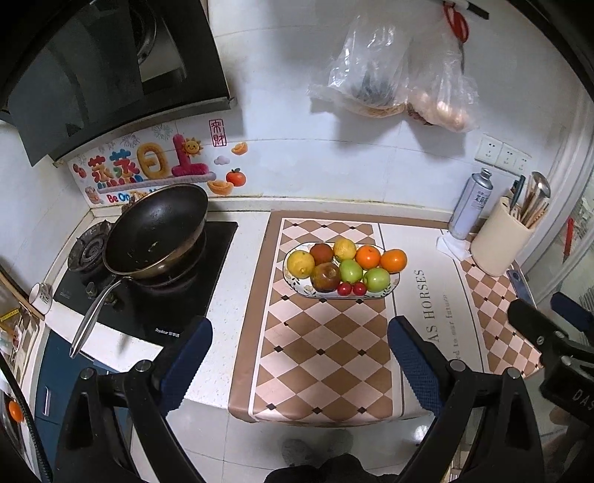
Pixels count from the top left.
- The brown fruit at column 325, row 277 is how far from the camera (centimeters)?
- approx. 46.5 centimeters
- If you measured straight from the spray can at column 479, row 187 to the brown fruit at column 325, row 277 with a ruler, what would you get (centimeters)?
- approx. 51.5 centimeters
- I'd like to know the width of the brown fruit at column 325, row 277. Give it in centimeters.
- approx. 6.2 centimeters
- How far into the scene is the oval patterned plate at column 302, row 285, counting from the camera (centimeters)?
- approx. 51.6 centimeters
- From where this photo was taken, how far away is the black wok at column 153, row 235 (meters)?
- approx. 0.556 meters
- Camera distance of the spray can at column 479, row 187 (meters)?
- approx. 0.475 meters
